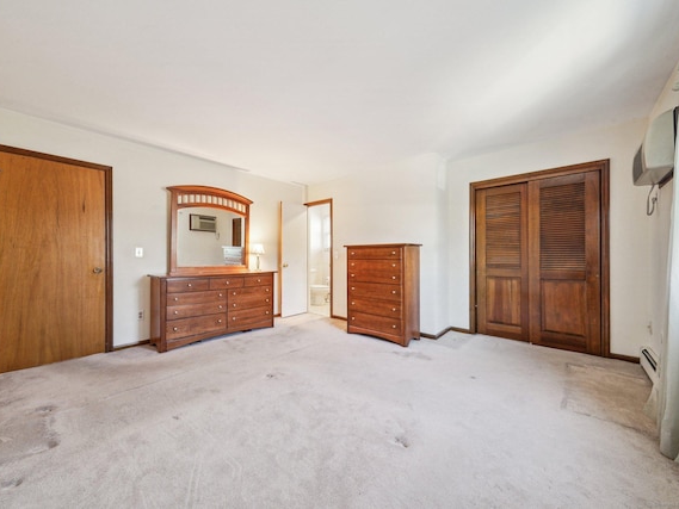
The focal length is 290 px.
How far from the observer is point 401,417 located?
1.95 meters

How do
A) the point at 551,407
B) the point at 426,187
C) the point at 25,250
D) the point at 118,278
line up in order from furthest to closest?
the point at 426,187 > the point at 118,278 > the point at 25,250 > the point at 551,407

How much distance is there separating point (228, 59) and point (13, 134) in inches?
95.3

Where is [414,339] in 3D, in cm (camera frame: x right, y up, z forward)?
(96, -110, 377)

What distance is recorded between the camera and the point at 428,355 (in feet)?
10.4

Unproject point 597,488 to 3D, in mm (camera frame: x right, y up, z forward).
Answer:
(1204, -1097, 1398)

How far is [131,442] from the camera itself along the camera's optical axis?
1.62 meters

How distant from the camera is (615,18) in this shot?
5.63 feet

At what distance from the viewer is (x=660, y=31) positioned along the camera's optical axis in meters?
1.83

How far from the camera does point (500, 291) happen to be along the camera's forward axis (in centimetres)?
381

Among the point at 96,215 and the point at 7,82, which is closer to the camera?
the point at 7,82

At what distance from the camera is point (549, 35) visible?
1.80 metres

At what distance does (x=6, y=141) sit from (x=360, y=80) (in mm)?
3312

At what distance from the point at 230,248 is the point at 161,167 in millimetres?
1381

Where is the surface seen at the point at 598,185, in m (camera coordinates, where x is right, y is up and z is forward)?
(2.78, 0.75, 3.21)

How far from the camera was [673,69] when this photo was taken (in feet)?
7.26

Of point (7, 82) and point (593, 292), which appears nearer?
point (7, 82)

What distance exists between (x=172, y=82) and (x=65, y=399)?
8.38 feet

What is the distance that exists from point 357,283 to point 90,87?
11.0ft

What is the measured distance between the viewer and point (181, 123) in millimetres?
2828

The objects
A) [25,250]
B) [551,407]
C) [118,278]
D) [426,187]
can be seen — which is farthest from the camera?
[426,187]

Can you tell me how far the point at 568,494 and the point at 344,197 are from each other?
4164 mm

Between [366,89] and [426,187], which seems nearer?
[366,89]
